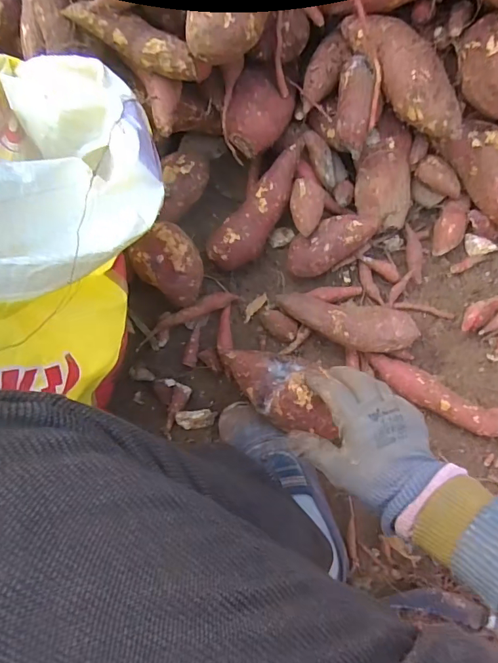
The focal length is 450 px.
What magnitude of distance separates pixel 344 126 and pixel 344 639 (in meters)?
0.461

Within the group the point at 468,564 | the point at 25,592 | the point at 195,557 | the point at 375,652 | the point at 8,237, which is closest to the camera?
the point at 25,592

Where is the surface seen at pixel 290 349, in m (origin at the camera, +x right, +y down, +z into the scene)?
(0.052, 0.023, 0.564)

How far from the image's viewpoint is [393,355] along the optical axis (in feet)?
1.795

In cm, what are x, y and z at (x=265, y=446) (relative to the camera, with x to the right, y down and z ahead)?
(1.9, 13.5, 51.9)

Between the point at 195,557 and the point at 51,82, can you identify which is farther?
the point at 51,82

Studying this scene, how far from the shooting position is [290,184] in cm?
53.0

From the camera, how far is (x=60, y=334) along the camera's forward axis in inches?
13.35

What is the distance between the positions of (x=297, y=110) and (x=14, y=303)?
1.303 feet

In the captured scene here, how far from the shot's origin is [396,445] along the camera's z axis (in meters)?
0.370

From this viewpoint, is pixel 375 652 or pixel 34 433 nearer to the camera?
pixel 34 433

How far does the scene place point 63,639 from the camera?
13.3 cm

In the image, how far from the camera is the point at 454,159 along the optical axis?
50.5cm

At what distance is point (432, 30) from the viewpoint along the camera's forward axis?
46.4cm

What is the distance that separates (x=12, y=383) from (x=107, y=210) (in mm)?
131

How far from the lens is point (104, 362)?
39.5 cm

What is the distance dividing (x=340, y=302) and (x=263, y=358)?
0.129 metres

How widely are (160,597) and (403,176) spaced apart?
0.504 meters

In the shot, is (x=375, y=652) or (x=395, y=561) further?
(x=395, y=561)

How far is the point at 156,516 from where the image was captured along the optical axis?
0.552 feet

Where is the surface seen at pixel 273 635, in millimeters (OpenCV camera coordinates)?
(9, 114, 164)

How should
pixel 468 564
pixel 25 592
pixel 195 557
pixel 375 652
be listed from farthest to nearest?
pixel 468 564, pixel 375 652, pixel 195 557, pixel 25 592

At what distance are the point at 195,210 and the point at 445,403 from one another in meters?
0.396
